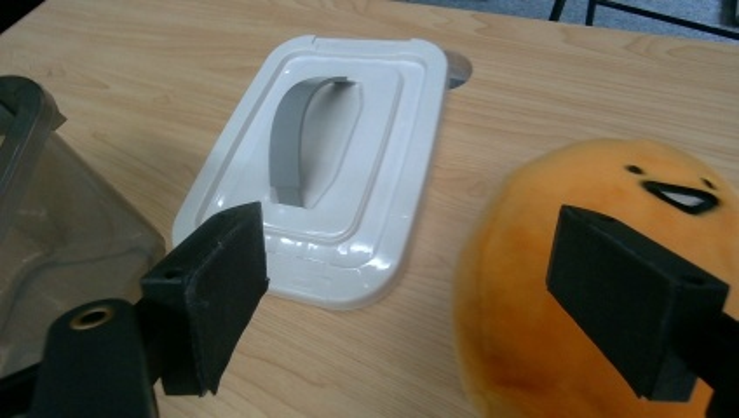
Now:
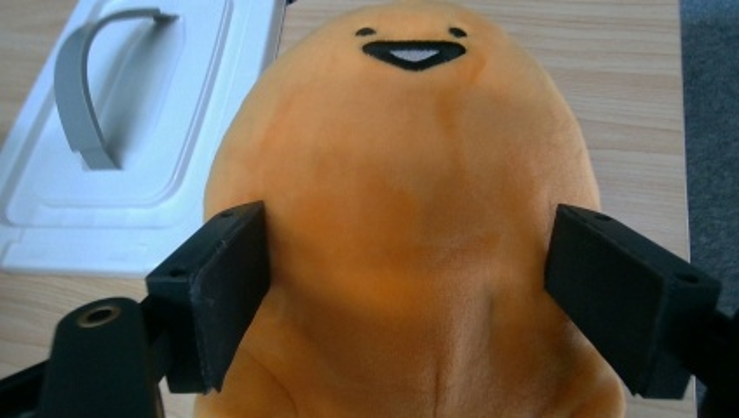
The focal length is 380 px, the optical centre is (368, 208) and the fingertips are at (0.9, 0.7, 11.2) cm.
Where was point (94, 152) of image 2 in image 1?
[286, 190]
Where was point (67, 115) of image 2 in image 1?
[276, 157]
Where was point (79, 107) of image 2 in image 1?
[289, 151]
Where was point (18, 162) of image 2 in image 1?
[214, 185]
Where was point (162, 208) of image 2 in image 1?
[341, 249]
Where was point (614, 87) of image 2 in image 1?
out of view
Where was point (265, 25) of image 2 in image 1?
[437, 105]
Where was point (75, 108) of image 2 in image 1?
[285, 152]
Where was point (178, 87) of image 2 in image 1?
[355, 145]
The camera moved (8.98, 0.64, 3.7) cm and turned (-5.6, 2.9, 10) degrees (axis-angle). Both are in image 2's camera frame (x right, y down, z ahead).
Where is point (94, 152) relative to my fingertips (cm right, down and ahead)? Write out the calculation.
In image 1: (286, 190)
Lens distortion: small
Without the rotation = (286, 190) rotated by (5.6, -2.9, -10) degrees = (260, 169)
Shift in x = 260 − 94 = 166 px
Pixels from centre = 260 − 368 = -108 px
Depth = (focal length × move right − pixels from centre × move ahead) ÷ shift = (380 × 8.98 − (-108) × 3.7) ÷ 166 = (3412.4 − (-399.6)) ÷ 166 = 3812 ÷ 166 = 23.0 cm
Right of the camera ≈ -16.8 cm
Down from the camera ≈ -3.4 cm
From the fingertips = (right, down, depth) − fingertips = (-16.8, -3.4, 23.0) − (0.9, 0.7, 11.2) = (-17.7, -4.1, 11.8) cm
If I closed now, would that point be between the fingertips? no
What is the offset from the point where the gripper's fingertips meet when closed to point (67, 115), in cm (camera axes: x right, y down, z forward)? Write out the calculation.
In image 1: (276, 157)
Lens distortion: small
Without the rotation = (276, 157) rotated by (5.6, -2.9, -10) degrees = (243, 137)
Shift in x = 243 − 67 = 176 px
Pixels from centre = 243 − 368 = -125 px
Depth = (focal length × move right − pixels from centre × move ahead) ÷ shift = (380 × 8.98 − (-125) × 3.7) ÷ 176 = (3412.4 − (-462.5)) ÷ 176 = 3874.9 ÷ 176 = 22.0 cm
Right of the camera ≈ -17.7 cm
Down from the camera ≈ -5.4 cm
From the fingertips = (right, down, depth) − fingertips = (-17.7, -5.4, 22.0) − (0.9, 0.7, 11.2) = (-18.6, -6.1, 10.8) cm
If I closed now, would that point be between the fingertips? no
